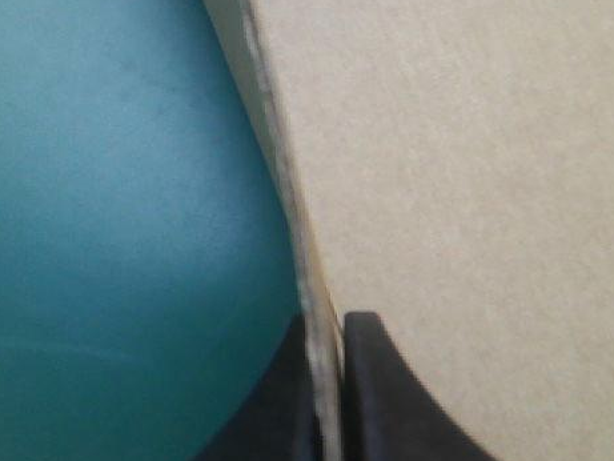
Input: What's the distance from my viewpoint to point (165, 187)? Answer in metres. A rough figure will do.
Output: 0.20 metres
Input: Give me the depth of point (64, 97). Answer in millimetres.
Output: 200 millimetres
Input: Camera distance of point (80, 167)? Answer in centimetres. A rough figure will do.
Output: 20 centimetres
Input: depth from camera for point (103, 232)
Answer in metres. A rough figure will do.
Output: 0.20 metres
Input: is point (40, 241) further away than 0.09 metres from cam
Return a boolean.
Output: True
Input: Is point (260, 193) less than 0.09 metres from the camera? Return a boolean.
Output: False
